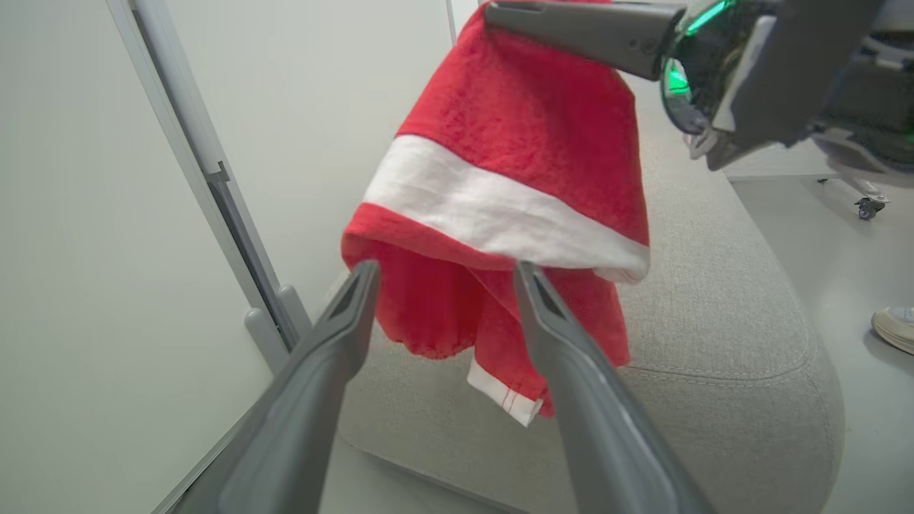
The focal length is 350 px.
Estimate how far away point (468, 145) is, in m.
0.157
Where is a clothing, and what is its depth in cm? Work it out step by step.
Location: (505, 184)
Edges: (395, 138), (620, 281)
Size in the image = √((620 − 395)² + (281 − 138)²) = 267 px
Physical size ≈ 12.9 cm
Depth = focal length × physical size / size in the image = 350 × 12.9 / 267 = 16.9 cm
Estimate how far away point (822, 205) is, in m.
1.149
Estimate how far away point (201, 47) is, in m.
0.535
